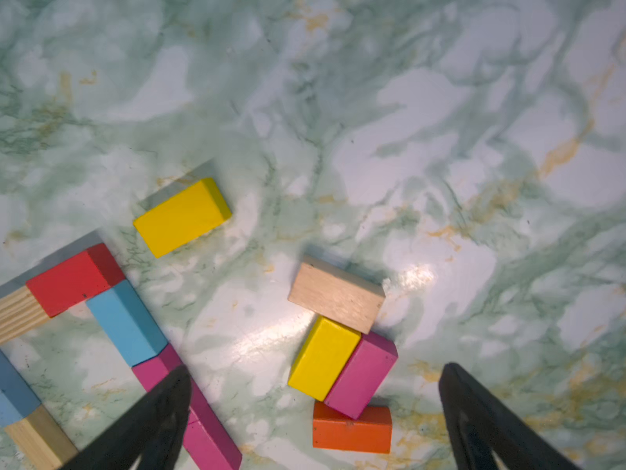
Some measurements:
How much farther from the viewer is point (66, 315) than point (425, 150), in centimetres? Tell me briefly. That's about 4.7 cm.
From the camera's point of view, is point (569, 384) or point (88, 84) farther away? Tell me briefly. That would be point (569, 384).
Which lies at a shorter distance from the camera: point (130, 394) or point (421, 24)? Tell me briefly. Point (421, 24) is closest.
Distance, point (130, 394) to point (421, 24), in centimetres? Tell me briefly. Somewhere around 33.7 cm.
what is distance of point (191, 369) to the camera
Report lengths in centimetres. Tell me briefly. Its depth is about 21.8 cm.
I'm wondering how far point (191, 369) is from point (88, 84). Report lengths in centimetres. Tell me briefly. Approximately 20.7 cm.
